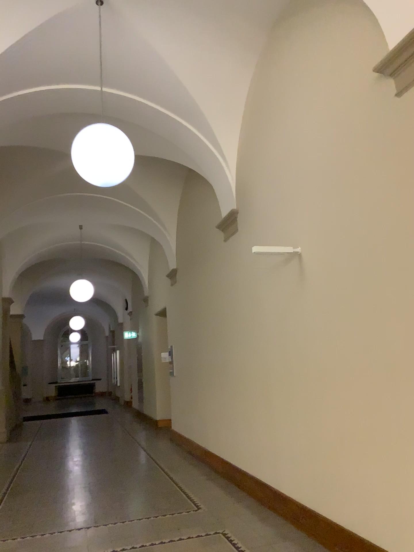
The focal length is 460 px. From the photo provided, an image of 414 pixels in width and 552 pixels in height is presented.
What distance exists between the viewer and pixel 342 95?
3.38m

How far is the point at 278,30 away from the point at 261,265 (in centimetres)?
233

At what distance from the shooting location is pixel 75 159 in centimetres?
356

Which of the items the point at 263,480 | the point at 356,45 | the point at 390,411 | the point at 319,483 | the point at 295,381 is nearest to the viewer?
the point at 390,411

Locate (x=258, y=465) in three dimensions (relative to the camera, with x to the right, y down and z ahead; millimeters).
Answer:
(551, 2046, 4789)

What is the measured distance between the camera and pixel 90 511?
15.0 feet

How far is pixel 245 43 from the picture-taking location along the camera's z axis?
4695 mm

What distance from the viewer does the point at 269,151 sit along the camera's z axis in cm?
464

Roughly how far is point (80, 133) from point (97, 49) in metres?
1.48

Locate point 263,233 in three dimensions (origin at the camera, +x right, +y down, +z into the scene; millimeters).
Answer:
(597, -389, 4797)

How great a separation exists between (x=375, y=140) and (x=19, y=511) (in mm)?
4688

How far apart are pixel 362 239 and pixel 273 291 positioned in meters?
1.51

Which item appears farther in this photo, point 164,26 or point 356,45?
point 164,26

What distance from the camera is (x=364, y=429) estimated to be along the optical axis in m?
3.17

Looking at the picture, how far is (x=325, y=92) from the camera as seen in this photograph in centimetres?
361

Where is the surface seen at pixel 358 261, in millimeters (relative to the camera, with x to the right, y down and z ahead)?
(1073, -65, 3236)

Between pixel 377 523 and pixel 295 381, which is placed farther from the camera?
pixel 295 381

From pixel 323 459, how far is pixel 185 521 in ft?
4.93

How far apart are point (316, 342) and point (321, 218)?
1031 mm

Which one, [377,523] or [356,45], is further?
[356,45]

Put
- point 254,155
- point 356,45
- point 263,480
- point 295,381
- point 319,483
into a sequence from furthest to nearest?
point 254,155 → point 263,480 → point 295,381 → point 319,483 → point 356,45

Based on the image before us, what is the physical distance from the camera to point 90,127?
3.53m

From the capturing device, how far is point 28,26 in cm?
412
